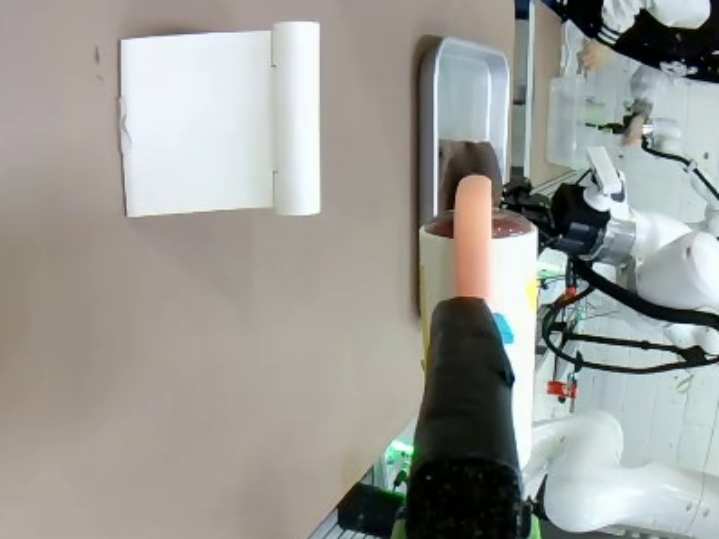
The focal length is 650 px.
Which is closer to the camera if you compare the surface at (x=416, y=538) and the surface at (x=136, y=165)?
surface at (x=416, y=538)
what depth is the surface at (x=38, y=109) at
Measure in centimeters. Just the number.
30.0
Would you say the surface at (x=109, y=264) is behind the surface at (x=282, y=387), depth-wise, from the camera's view? (yes/no)
No.
